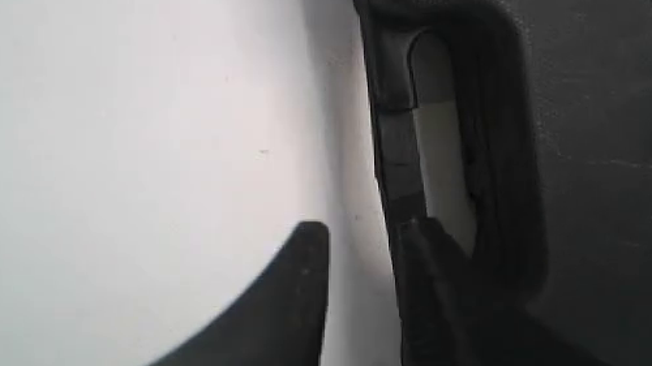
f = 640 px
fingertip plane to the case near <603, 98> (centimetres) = 11.5
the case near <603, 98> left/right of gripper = right
